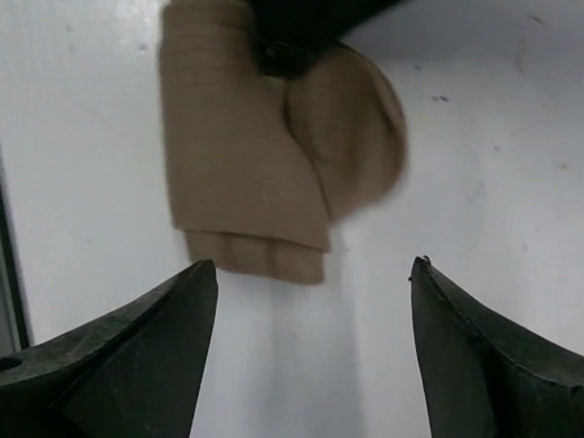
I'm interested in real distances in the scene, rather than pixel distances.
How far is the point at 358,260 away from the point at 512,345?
0.14m

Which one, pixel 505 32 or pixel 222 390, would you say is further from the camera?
pixel 222 390

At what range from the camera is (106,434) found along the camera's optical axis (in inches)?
3.22

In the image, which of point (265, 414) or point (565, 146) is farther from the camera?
point (265, 414)

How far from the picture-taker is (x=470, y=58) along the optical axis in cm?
20.5

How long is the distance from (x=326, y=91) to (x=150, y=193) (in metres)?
0.08

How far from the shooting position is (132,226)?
0.22m

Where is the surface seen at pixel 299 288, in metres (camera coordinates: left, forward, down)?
(-0.003, 0.222, 0.030)

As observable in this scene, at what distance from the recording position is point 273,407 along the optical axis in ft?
0.76

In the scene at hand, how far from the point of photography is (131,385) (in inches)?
3.59

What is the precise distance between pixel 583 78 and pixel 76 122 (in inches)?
8.33

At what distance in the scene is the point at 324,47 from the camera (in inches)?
6.86

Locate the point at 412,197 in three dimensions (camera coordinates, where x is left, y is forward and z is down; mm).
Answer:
(-52, 215, -9)

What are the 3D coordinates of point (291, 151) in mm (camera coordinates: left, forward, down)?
(0, 187, -25)

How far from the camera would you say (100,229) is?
8.51 inches

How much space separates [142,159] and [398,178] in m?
0.11

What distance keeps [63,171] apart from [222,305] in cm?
8.5

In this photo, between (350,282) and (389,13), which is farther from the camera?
(350,282)

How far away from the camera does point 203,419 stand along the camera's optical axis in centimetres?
23.3

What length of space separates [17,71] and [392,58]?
0.15 m

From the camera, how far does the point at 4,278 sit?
0.22 metres
